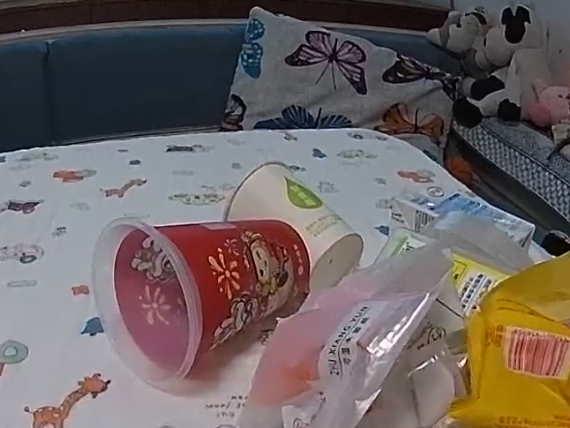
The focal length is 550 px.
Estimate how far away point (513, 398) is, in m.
0.189
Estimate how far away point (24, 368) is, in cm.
31.2
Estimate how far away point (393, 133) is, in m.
1.257
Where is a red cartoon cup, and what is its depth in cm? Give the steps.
Location: (147, 287)
Edges: (200, 358), (201, 223)
Span in the image = sqrt((201 - 200)**2 + (358 - 223)**2) = 135 px
Physical span ~ 7.2 cm
Depth = focal length * physical span / span in the image = 550 * 7.2 / 135 = 29.3 cm
